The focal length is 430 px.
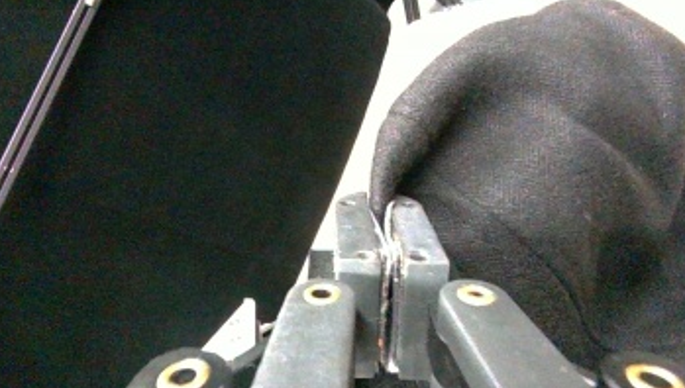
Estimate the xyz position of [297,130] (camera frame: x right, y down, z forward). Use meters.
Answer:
(-0.145, -0.205, 1.374)

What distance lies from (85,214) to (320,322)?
1197 millimetres

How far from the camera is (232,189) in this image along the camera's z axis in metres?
1.29

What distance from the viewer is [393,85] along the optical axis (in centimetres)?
69.9

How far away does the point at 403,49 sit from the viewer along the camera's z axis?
713 millimetres

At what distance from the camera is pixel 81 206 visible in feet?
3.48

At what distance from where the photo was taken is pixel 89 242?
1091 millimetres

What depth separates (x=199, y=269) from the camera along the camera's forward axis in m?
1.28

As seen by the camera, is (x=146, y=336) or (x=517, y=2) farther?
(x=146, y=336)

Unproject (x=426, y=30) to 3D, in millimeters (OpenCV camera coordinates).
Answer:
(134, -261, 682)

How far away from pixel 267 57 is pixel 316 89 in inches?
7.66

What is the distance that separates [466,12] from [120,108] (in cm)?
86.1

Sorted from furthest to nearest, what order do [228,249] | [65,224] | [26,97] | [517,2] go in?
1. [228,249]
2. [65,224]
3. [26,97]
4. [517,2]

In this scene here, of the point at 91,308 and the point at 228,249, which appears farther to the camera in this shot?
the point at 228,249

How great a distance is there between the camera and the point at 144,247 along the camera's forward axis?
1175mm

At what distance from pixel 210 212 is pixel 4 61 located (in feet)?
1.96

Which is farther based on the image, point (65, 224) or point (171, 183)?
point (171, 183)

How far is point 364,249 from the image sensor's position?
0.09 meters

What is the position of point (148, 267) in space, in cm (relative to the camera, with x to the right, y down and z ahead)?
(-54.9, 20.8, 119.4)

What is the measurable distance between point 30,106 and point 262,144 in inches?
23.05

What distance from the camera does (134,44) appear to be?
1.05 meters

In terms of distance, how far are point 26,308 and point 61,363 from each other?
0.19 m

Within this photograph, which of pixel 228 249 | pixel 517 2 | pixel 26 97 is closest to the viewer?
pixel 517 2
